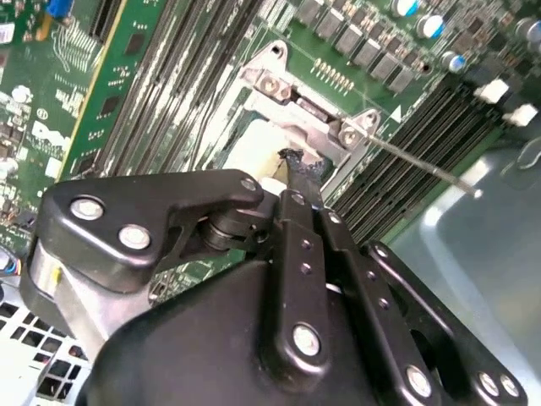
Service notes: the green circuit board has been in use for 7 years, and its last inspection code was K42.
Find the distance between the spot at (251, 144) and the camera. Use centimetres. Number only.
16.5

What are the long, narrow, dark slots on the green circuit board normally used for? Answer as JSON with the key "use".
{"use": "holding memory modules"}

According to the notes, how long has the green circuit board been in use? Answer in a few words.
7 years

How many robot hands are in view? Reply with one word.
One

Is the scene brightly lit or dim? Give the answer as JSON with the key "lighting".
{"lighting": "bright"}

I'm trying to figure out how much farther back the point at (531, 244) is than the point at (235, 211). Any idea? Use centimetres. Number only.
3.0

